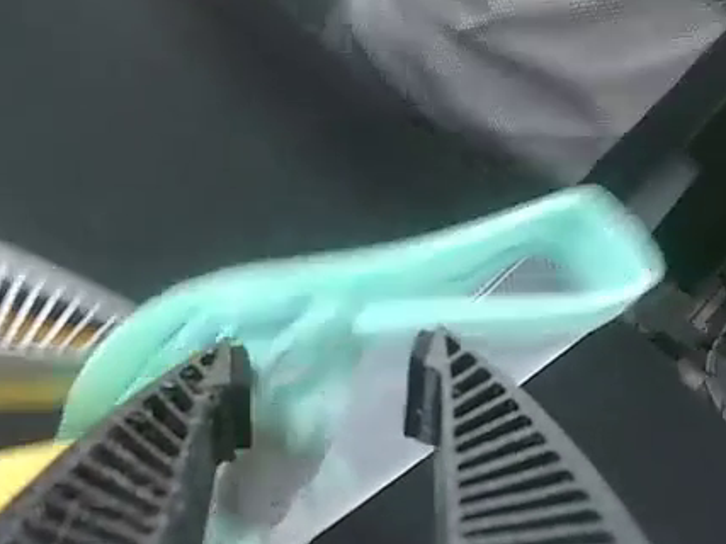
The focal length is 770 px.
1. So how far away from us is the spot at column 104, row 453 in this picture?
10.0cm.
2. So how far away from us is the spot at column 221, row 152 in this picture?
48.0cm.
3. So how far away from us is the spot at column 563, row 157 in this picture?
72.6cm.
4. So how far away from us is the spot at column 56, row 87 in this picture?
46.4cm.
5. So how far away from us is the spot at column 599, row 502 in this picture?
9.6cm.
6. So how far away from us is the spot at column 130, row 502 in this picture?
9.3cm.
